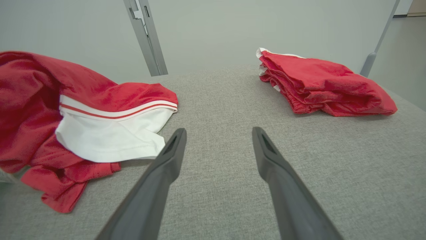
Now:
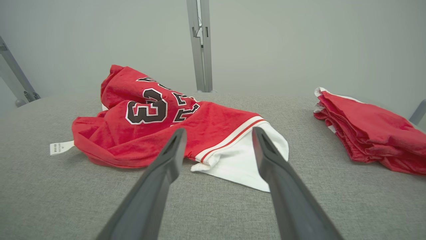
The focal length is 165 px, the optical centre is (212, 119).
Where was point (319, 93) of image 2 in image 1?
[260, 54]
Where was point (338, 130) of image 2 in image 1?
[281, 87]
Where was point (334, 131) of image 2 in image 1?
[278, 90]
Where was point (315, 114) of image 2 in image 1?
[260, 77]
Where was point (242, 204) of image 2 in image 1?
[182, 179]
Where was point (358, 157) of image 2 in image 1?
[299, 108]
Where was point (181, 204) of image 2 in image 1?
[114, 195]
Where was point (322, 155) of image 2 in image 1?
[267, 114]
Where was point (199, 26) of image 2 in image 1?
[137, 5]
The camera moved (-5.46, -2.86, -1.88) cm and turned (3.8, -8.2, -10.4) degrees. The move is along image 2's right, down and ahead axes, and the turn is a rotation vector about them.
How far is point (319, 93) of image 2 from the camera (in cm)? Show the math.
Same point in image 1: (260, 54)
Lens distortion: small
Corrected for the turn = (260, 54) rotated by (-3.8, 8.2, 10.4) degrees = (296, 75)
Shift in x = 296 - 319 = -23 px
Pixels from centre = 296 - 212 = 84 px
Depth = (focal length * move right - pixels from centre * move ahead) / shift = (165 * (-5.46) - 84 * (-1.88)) / (-23) = (-900.9 - (-157.92)) / (-23) = -742.98 / (-23) = 32.3 cm
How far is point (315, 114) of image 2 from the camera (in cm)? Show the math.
Same point in image 1: (260, 77)
Lens distortion: small
Corrected for the turn = (260, 77) rotated by (-3.8, 8.2, 10.4) degrees = (292, 98)
Shift in x = 292 - 315 = -23 px
Pixels from centre = 292 - 212 = 80 px
Depth = (focal length * move right - pixels from centre * move ahead) / shift = (165 * (-5.46) - 80 * (-1.88)) / (-23) = (-900.9 - (-150.4)) / (-23) = -750.5 / (-23) = 32.6 cm
